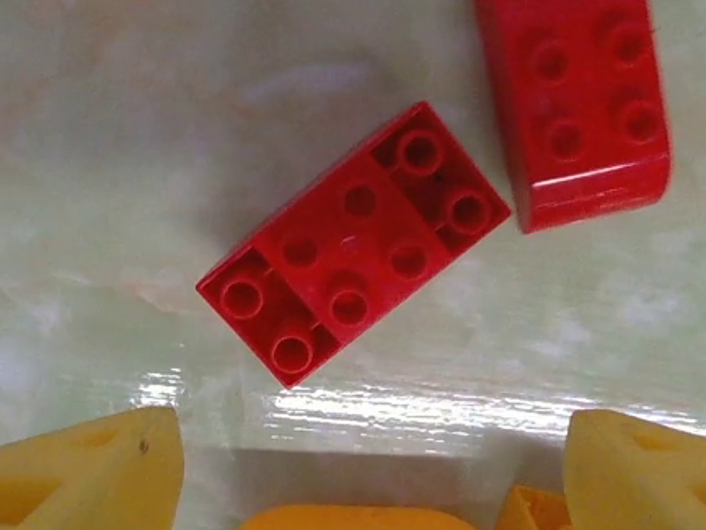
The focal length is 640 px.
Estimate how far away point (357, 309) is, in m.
0.138
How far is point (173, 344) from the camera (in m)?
0.159
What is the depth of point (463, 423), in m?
0.167
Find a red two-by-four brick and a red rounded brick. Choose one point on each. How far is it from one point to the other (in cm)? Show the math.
Red two-by-four brick: at (357, 242), depth: about 13.6 cm
Red rounded brick: at (573, 87), depth: about 13.3 cm
Difference across the image: about 5.5 cm
Depth difference = 13.6 - 13.3 = 0.3 cm
Straight-line distance = sqrt(difference across the image^2 + depth difference^2) = sqrt(5.5^2 + 0.3^2) = 5.5 cm
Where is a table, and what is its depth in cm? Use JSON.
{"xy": [88, 54], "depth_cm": 14.6}
